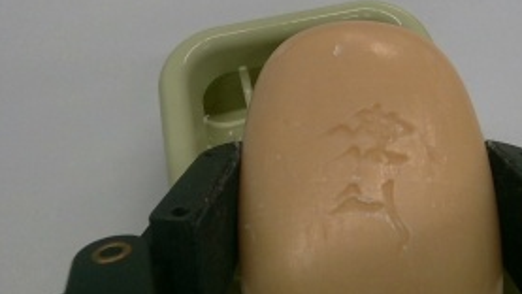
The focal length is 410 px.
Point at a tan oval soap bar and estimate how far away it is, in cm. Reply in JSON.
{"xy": [372, 270], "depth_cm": 7.1}
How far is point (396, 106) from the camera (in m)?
0.084
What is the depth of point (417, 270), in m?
0.072
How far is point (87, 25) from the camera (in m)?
0.169
